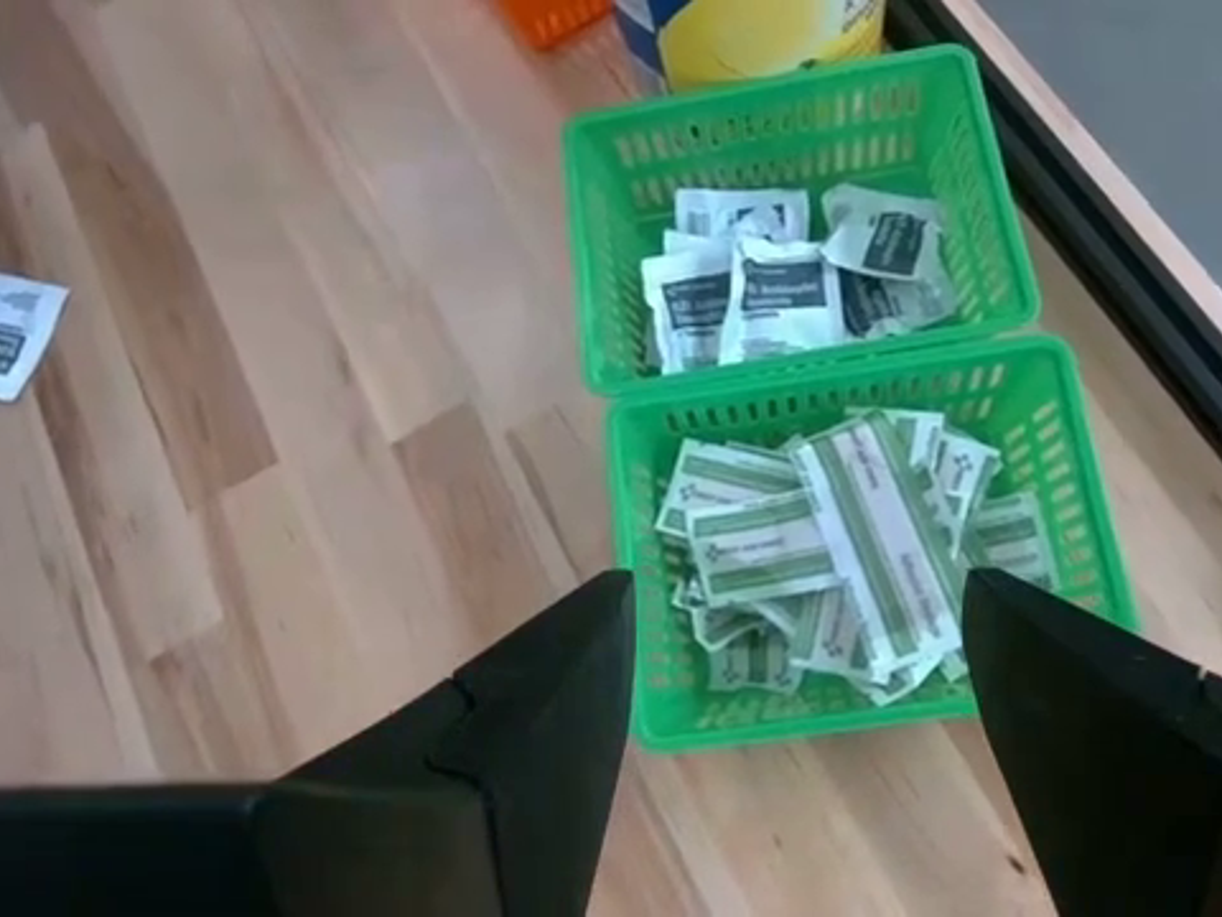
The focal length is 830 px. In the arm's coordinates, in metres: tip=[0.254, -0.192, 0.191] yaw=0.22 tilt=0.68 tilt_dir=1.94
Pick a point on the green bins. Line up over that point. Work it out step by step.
Green bins: at (785, 635)
Where the gripper would land: (826, 669)
Offset right in the picture: about -0.014 m
Offset up in the picture: about 0.013 m
Picture right, in the arm's axes = (cos(yaw), sin(yaw)) = (cos(0.22), sin(0.22)) = (0.976, 0.218)
Picture up, in the arm's axes = (-sin(yaw), cos(yaw)) = (-0.218, 0.976)
Move = offset right * picture right + offset up * picture up = -0.014 * (0.976, 0.218) + 0.013 * (-0.218, 0.976) = (-0.016, 0.010) m
Goal = tip + move = (0.254, -0.192) + (-0.016, 0.010) = (0.238, -0.182) m
Length of the move = sqrt((-0.016)^2 + 0.010^2) = 0.019 m
Already lined up (within 0.02 m)? 0.019 < 0.02, so yes
